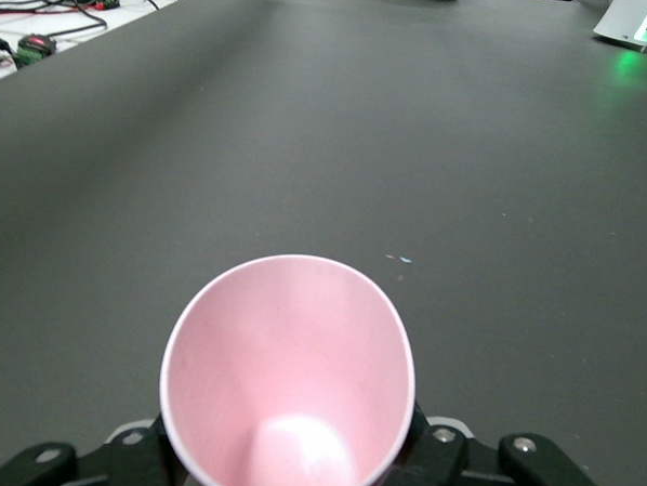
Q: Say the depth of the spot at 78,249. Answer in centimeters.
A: 25.9 centimetres
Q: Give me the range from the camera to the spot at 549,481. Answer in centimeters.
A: 9.2 centimetres
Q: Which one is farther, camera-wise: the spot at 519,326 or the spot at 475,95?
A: The spot at 475,95
